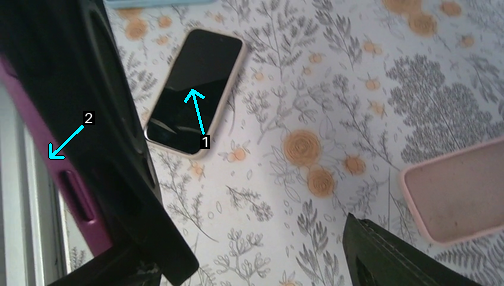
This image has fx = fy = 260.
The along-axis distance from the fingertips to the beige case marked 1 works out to 21cm.
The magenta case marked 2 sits 7cm from the gripper's fingertips.
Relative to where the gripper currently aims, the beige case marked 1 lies 7cm to the left and 1cm up.
